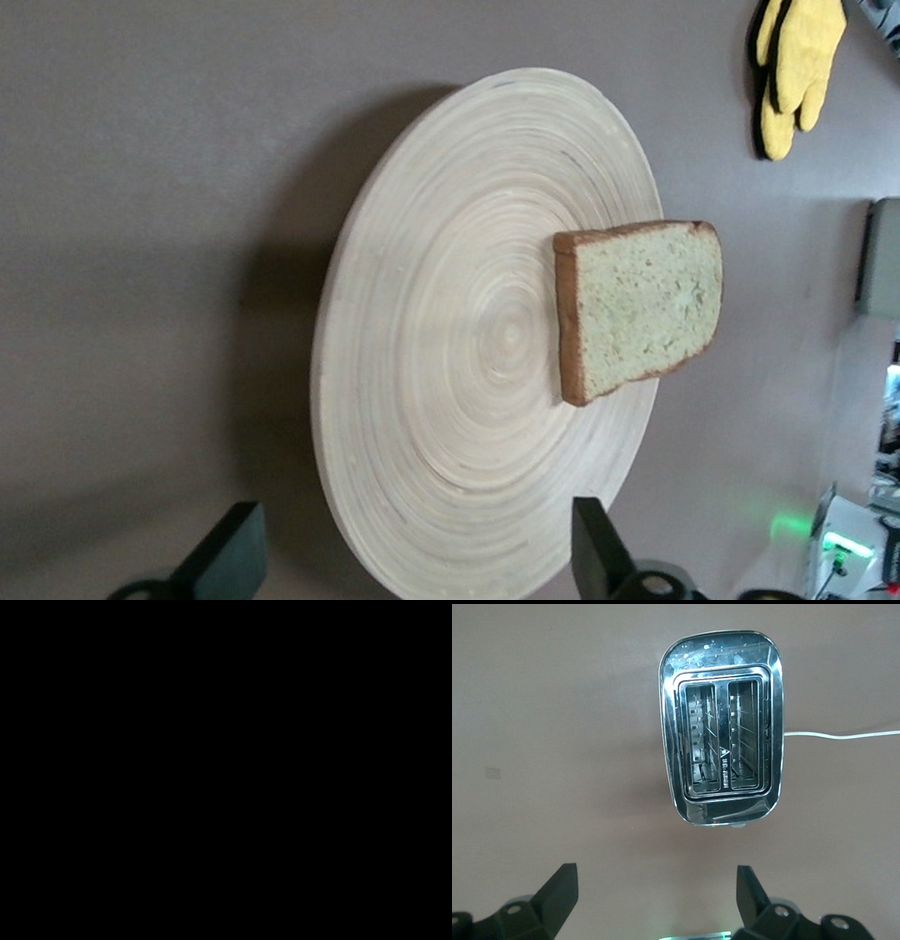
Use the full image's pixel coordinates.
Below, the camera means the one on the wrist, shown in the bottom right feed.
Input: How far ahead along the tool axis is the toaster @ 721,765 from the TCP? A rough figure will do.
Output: 0.20 meters
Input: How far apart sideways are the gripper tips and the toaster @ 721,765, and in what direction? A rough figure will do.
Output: right: 0.07 meters
